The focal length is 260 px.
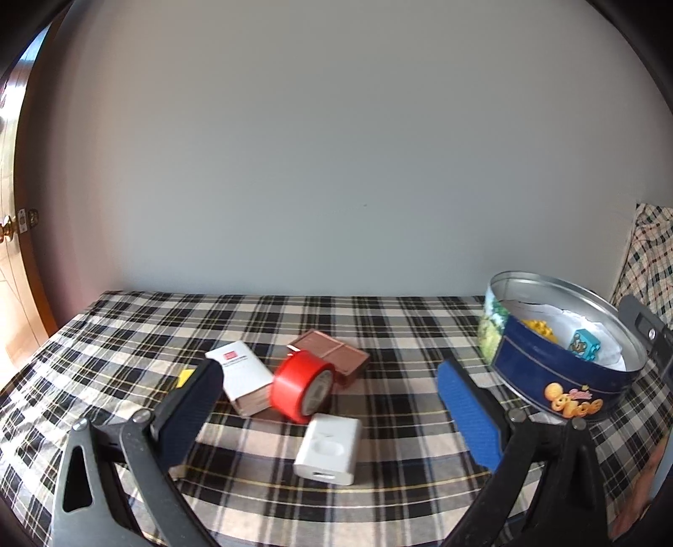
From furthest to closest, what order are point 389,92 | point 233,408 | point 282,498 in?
point 389,92 > point 233,408 > point 282,498

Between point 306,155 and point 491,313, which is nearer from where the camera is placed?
point 491,313

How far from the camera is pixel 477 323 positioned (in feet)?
1.056

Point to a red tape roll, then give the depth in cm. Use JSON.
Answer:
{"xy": [301, 385], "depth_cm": 16.7}

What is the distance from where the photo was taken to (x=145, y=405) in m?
0.180

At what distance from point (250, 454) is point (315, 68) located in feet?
1.524

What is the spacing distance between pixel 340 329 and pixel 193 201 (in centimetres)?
30.4

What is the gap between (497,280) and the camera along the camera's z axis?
0.321 meters

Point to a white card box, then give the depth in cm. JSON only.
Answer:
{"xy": [244, 376], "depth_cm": 19.6}

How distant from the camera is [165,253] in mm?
388

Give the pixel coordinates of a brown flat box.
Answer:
[332,356]

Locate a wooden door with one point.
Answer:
(16, 261)

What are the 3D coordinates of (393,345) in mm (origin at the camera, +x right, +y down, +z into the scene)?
(74, 66, 284)

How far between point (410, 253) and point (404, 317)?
108 millimetres

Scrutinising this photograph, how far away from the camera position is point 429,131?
1.023 feet

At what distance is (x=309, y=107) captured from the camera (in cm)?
30.5

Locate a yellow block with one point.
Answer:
[184, 375]

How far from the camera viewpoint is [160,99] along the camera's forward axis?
28.1 cm

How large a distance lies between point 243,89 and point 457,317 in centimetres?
46.9

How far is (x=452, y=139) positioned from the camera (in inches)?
12.35

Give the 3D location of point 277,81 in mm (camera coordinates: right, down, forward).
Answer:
(-75, -307, 286)

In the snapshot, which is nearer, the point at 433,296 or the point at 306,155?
the point at 306,155

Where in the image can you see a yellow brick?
[540, 327]
